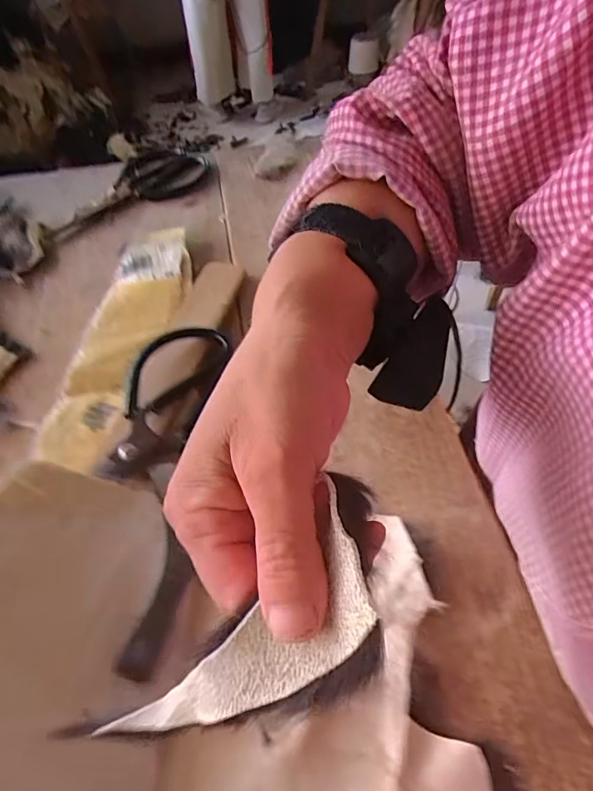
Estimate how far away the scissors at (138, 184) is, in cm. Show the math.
Opposite edges: (43, 230), (211, 165)
Physical span across the view ≈ 21.9 cm
Apparent span = √((211 − 43)² + (230 − 165)²) = 180 px
Focal length ≈ 470 px
Depth = focal length × physical span / apparent span = 470 × 21.9 / 180 = 57.2 cm
